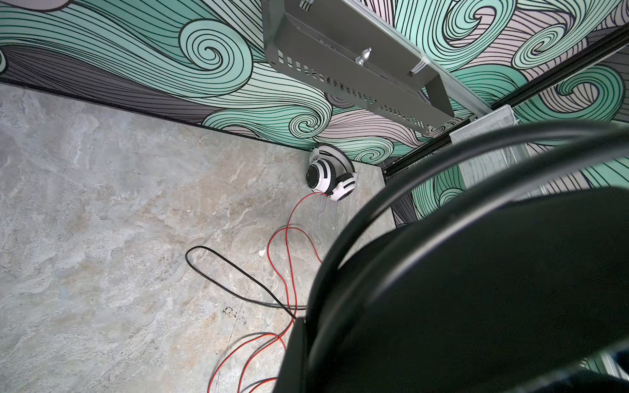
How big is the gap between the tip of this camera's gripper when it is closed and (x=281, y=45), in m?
0.302

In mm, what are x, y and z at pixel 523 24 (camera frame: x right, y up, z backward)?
(445, 348, -460)

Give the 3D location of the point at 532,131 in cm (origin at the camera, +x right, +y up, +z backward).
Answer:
(6.7, 2.0, -6.7)

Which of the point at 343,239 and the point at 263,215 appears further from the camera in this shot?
the point at 263,215

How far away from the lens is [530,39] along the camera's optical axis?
0.493 m

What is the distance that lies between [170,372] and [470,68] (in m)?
0.892

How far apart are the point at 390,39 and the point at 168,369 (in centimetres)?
69.7

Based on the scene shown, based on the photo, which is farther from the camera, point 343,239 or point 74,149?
point 74,149

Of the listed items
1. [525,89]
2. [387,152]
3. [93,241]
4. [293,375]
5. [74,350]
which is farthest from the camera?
[387,152]

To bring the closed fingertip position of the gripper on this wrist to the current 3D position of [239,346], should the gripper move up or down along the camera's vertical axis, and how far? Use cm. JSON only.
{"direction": "down", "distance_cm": 23.1}

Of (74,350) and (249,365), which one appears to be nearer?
(74,350)

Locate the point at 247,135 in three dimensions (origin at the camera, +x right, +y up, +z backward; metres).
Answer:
(-0.187, 0.187, -0.659)

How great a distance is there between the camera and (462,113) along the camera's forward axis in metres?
0.691

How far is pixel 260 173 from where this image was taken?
0.623m

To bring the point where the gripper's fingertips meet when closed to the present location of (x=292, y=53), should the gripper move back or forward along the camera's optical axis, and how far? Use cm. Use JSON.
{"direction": "forward", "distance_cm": 19.2}

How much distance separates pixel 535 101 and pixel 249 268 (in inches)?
34.61

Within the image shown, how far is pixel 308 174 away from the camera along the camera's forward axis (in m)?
0.669

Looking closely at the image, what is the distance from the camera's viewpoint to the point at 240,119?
0.607m

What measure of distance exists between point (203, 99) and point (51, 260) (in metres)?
0.400

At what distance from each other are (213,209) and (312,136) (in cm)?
37.5

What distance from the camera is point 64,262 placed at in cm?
36.9

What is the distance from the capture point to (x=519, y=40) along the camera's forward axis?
494 millimetres

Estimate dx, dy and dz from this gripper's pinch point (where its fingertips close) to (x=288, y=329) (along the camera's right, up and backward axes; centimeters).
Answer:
(-5.0, -23.4, -43.3)

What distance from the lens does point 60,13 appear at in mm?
345

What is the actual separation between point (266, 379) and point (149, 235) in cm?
37.0

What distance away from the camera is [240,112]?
583 millimetres

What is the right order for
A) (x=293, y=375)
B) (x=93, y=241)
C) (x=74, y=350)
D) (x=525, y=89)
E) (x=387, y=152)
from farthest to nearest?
(x=387, y=152) → (x=525, y=89) → (x=93, y=241) → (x=74, y=350) → (x=293, y=375)
